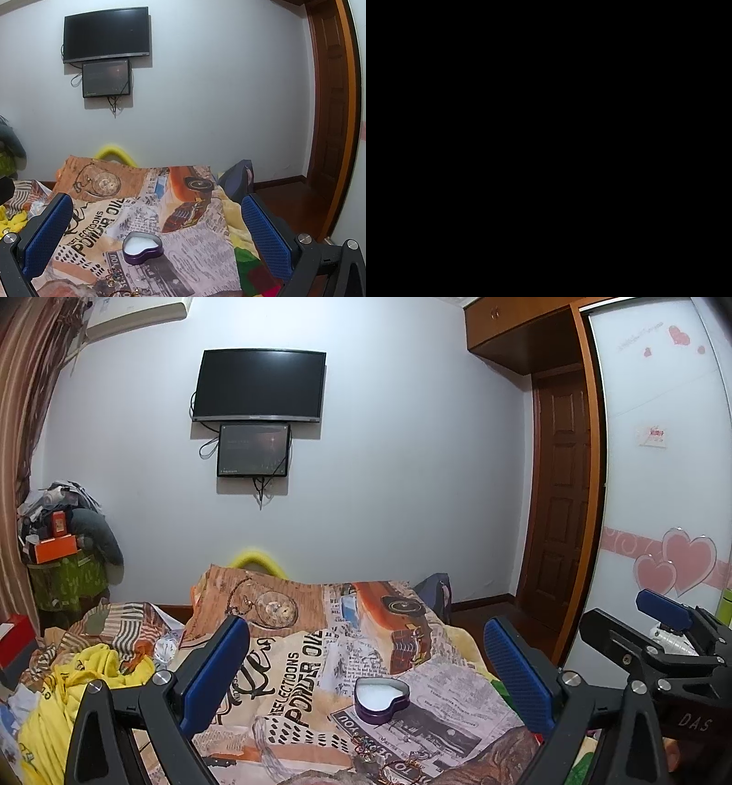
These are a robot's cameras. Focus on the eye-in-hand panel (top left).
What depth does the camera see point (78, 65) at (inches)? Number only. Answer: 55.2
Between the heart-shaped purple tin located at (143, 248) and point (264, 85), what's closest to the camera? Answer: heart-shaped purple tin located at (143, 248)
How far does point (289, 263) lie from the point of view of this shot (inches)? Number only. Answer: 2.8
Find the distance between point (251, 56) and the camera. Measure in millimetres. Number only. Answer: 1639
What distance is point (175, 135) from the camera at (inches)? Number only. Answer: 66.7
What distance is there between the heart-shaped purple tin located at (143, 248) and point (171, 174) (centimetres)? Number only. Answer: 57.5
